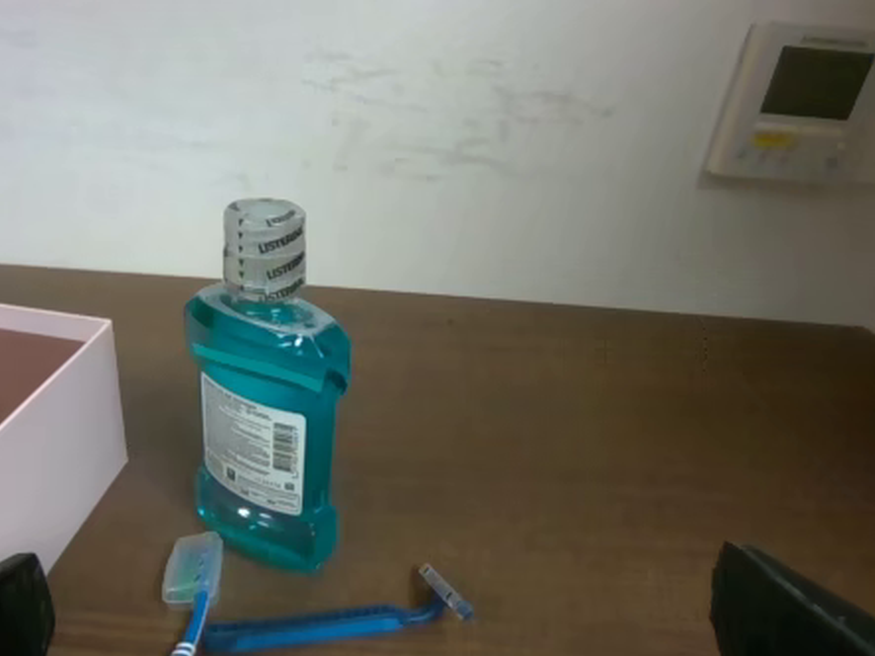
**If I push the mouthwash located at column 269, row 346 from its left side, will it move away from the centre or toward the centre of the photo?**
Toward the centre

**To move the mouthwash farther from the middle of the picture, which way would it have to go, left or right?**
Left

